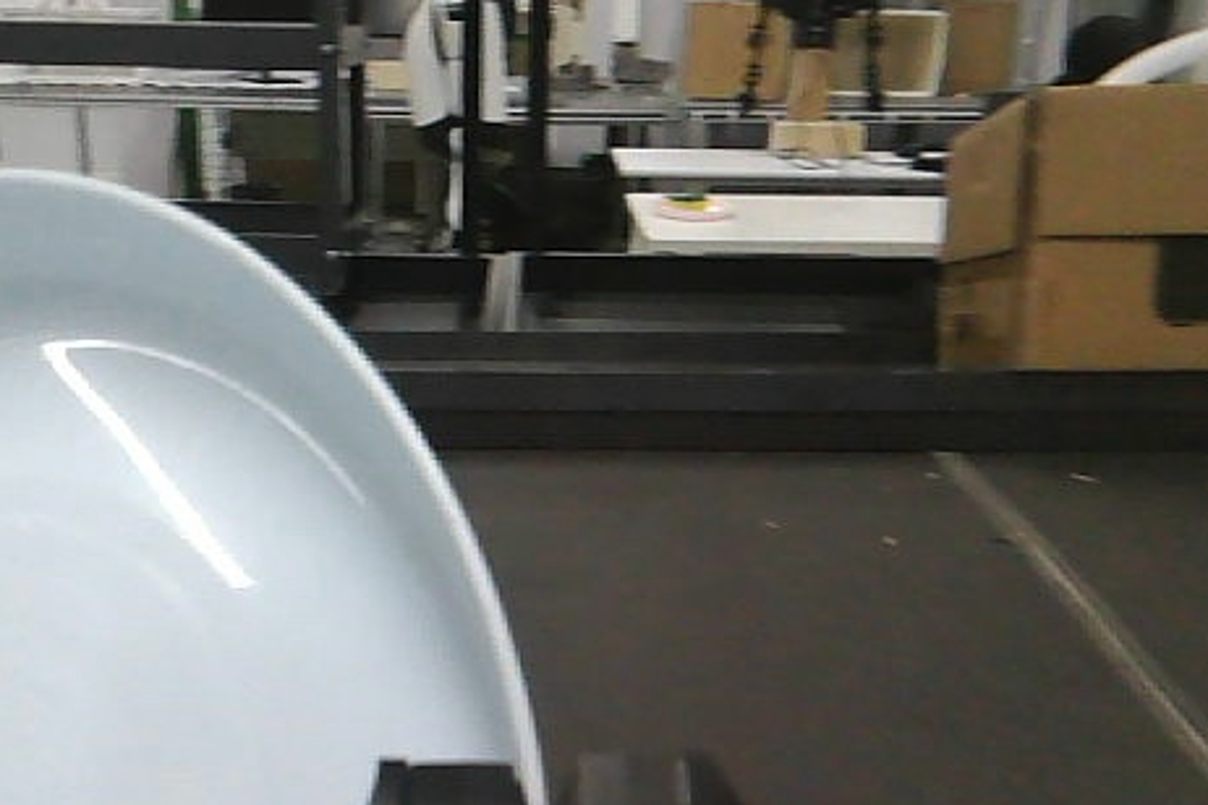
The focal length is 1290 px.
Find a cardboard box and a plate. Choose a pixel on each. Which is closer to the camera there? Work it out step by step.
Cardboard box: at (1138, 228), depth ≈ 119.8 cm
Plate: at (92, 568), depth ≈ 17.8 cm
Comparison: 17.8 < 119.8
Closer: plate
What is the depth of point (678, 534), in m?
1.057
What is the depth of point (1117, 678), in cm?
83.4
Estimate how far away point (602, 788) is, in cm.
10.2
